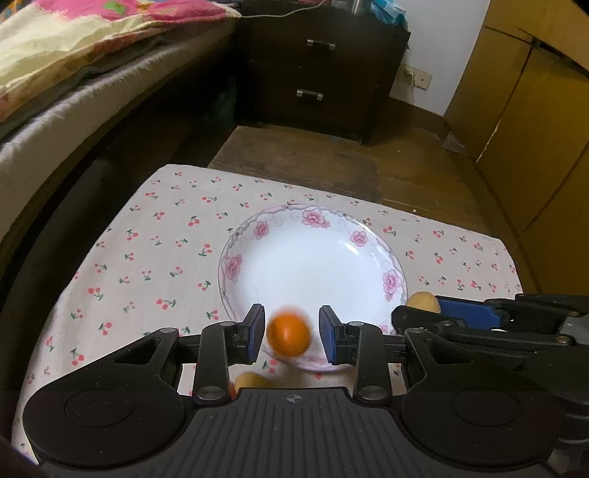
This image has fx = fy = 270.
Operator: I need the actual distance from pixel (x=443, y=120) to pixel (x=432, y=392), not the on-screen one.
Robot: Around 1.562 m.
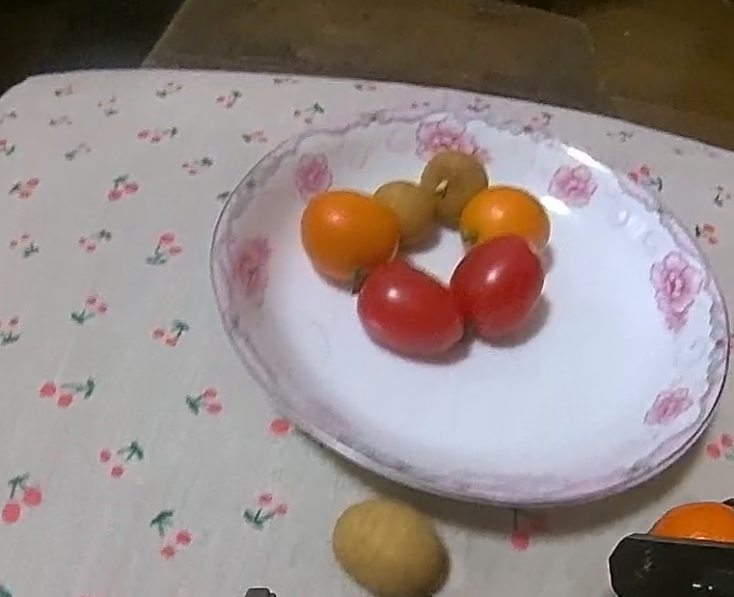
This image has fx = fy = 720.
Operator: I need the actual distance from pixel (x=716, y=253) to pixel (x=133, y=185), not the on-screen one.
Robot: Around 0.273 m.
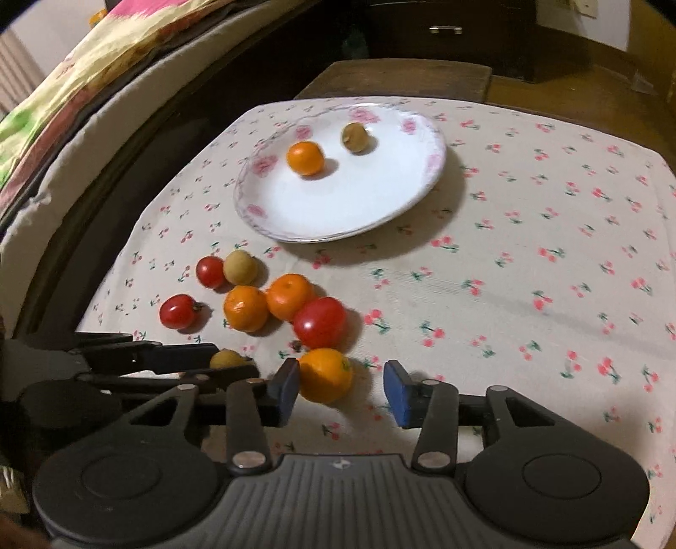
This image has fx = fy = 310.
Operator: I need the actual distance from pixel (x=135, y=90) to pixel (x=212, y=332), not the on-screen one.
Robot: Around 0.364 m.
